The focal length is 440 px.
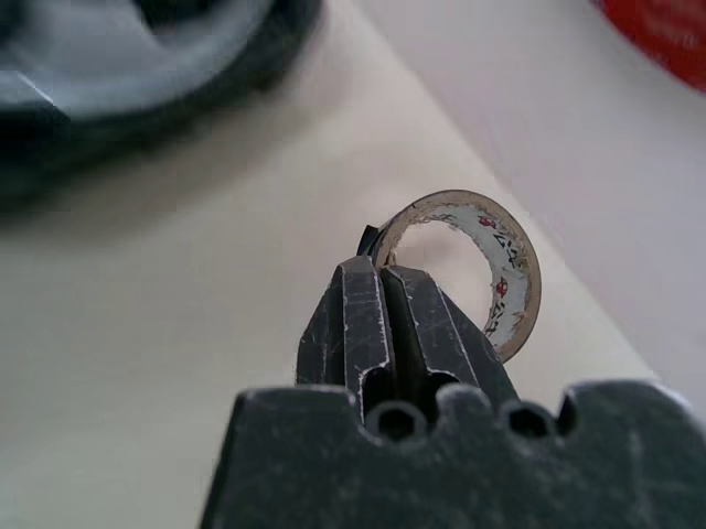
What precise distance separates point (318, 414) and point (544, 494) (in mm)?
29

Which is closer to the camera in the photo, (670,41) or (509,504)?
(509,504)

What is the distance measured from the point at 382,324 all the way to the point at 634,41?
0.871 ft

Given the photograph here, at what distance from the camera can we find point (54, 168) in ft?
0.386

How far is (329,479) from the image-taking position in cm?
5.2

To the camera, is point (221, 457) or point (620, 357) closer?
point (221, 457)

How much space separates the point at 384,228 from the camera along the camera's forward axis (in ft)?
0.453

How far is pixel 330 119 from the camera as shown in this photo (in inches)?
6.48

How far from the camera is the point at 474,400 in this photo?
0.209 ft

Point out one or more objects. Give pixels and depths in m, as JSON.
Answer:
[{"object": "small tape roll", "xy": [494, 265], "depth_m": 0.147}]

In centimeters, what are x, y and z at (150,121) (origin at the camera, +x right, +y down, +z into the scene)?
(-5.8, -4.0, 12.6)

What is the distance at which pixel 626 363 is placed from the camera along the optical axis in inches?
6.77

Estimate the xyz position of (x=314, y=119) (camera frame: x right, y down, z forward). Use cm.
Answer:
(-1.3, -5.2, 16.2)

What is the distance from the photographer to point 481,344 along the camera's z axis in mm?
71

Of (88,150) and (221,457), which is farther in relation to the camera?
(88,150)

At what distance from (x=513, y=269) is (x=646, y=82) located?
191 millimetres

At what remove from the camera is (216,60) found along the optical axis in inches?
5.08

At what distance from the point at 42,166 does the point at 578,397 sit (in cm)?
13.4
